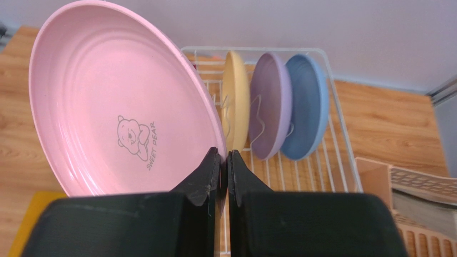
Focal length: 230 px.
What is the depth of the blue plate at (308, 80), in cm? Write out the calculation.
Physical span ≈ 16.7 cm
Opposite edges: (303, 158), (309, 56)
Span in the image = √((309 - 303)² + (158 - 56)²) = 102 px
Depth = focal length · physical span / span in the image = 230 · 16.7 / 102 = 37.7 cm
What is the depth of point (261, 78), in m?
0.448
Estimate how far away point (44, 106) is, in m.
0.200
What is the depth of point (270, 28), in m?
0.510
